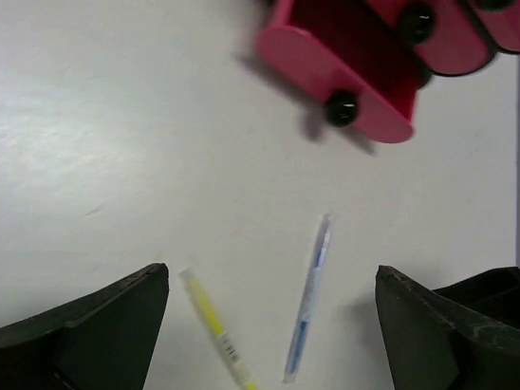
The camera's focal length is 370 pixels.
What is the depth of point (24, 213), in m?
0.200
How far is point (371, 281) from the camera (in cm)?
39.2
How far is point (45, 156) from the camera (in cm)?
20.6
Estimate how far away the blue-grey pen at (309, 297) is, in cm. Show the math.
True size ≈ 15.3 cm
Endpoints: (289, 381), (329, 214)
Size in pixels = √((329 − 289)² + (381 − 214)²) = 172 px
Depth = focal length × true size ÷ size in pixels = 370 × 15.3 ÷ 172 = 32.9 cm
